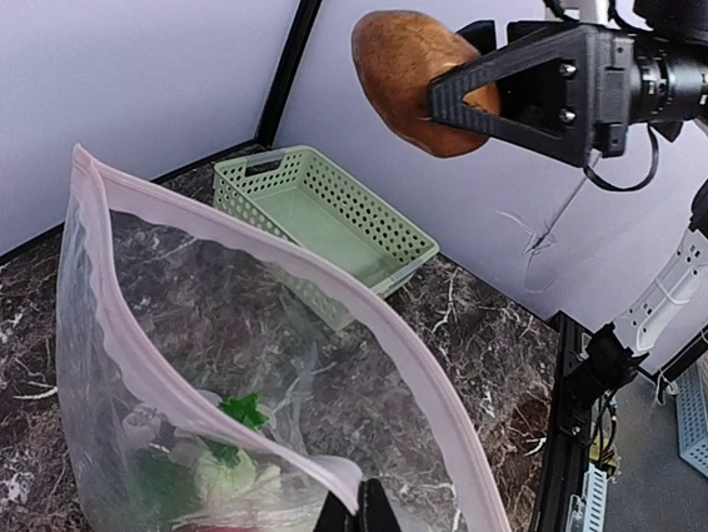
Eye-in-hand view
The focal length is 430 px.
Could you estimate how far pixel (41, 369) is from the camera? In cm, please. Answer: Looks like 34.7 centimeters.
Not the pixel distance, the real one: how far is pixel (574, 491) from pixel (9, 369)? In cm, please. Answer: Estimated: 69.5 centimeters.
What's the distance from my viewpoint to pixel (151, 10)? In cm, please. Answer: 44.7 centimeters from the camera.
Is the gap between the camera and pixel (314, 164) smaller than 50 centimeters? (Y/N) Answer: N
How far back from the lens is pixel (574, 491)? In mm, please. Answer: About 474 millimeters.
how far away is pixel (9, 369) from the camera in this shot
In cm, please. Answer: 32.8 centimeters from the camera.
